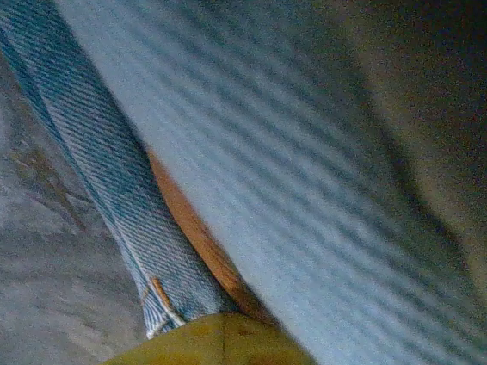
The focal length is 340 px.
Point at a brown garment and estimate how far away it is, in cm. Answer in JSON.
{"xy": [220, 265], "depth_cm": 8.1}
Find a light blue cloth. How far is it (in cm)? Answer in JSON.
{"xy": [243, 93], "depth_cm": 4.1}
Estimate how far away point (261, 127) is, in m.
0.04
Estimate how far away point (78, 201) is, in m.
0.09
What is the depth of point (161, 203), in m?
0.09
